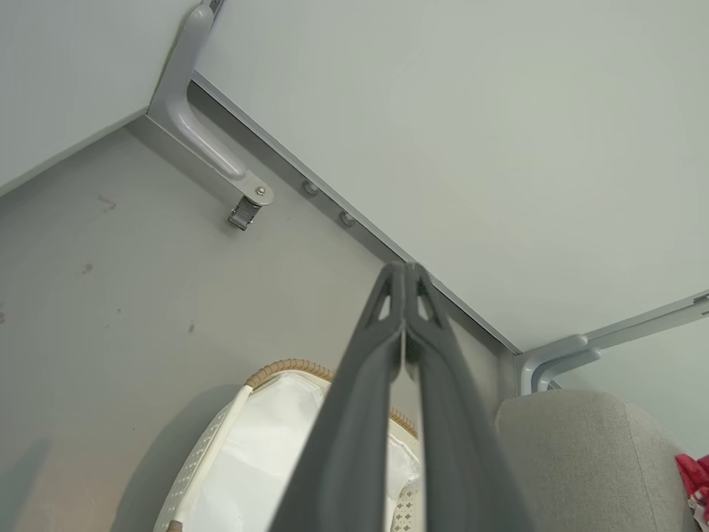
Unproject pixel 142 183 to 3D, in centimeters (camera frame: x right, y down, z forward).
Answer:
(-31.2, -12.2, 55.5)

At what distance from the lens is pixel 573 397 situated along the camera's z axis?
1.872ft

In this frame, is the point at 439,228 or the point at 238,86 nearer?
the point at 238,86

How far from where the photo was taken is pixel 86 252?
0.47 meters

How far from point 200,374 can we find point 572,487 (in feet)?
1.74

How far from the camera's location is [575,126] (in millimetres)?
494

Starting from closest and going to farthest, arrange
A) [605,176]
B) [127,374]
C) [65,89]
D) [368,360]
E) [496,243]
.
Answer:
[368,360] < [65,89] < [127,374] < [605,176] < [496,243]

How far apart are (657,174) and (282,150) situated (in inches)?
24.72

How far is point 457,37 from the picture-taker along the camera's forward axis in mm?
462

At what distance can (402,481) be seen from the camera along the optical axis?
475mm

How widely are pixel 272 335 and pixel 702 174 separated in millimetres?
712

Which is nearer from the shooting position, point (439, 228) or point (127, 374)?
point (127, 374)

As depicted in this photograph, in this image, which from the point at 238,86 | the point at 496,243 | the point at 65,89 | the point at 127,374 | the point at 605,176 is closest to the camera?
the point at 65,89

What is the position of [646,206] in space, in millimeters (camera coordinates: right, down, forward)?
(486, -99, 543)

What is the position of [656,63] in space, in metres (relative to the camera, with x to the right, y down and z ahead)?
(0.393, -0.265, 0.411)

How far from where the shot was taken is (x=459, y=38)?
461 mm

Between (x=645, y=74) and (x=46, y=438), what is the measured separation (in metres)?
0.81

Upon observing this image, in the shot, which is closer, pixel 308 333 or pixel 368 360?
pixel 368 360

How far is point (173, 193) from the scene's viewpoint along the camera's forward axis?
579 mm

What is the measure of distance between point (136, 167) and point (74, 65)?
243mm

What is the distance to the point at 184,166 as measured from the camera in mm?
611

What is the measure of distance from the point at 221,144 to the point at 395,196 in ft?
0.99

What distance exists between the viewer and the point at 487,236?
0.67 meters
